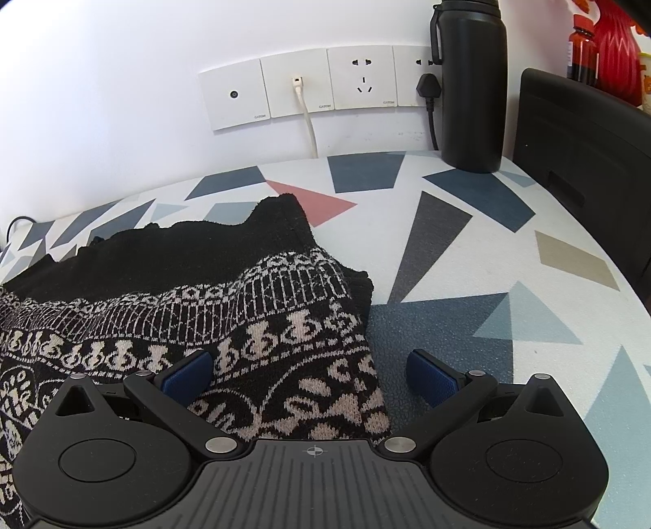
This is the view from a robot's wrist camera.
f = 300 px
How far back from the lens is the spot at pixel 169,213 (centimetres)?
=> 33.8 cm
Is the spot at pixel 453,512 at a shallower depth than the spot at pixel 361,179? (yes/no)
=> yes
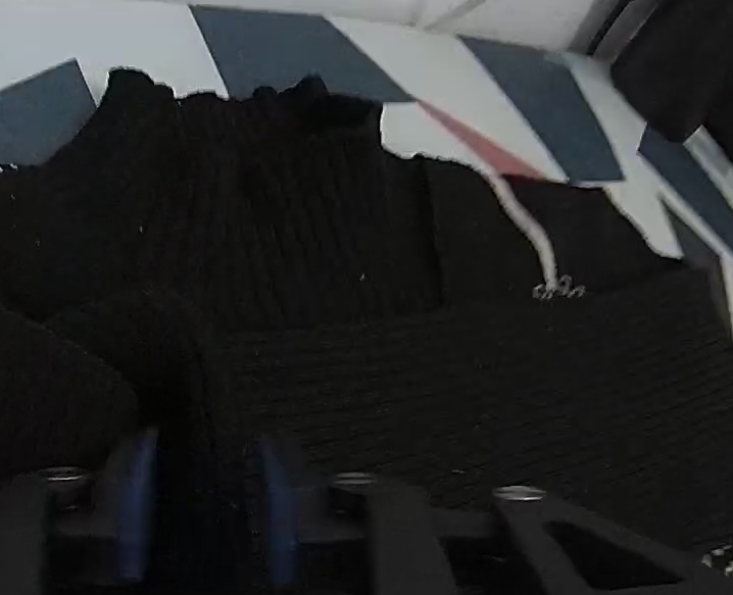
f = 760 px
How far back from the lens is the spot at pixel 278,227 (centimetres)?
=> 25.7 cm
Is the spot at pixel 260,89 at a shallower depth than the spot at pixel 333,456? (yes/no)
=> no
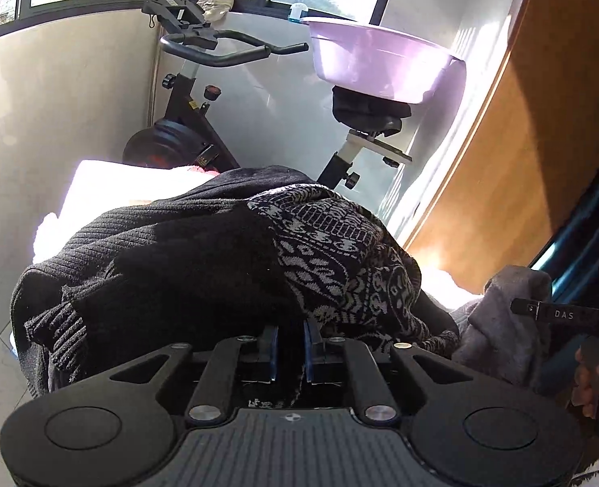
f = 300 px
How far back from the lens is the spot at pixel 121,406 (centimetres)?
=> 5.3 cm
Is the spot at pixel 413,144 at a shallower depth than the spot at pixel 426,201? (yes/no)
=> no
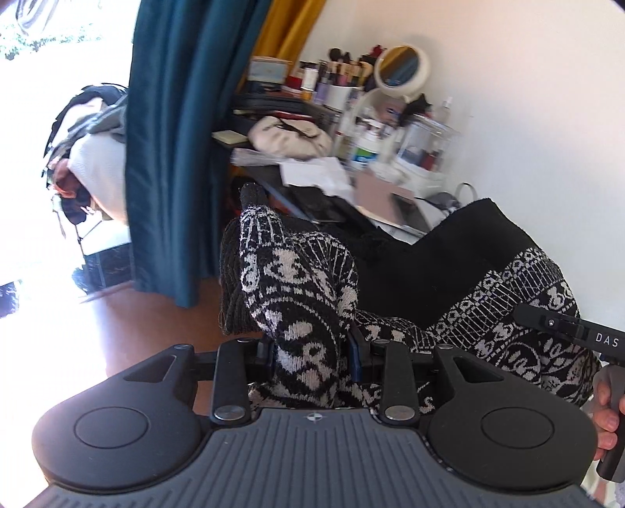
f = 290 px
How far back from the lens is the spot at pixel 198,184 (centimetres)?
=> 92.1 cm
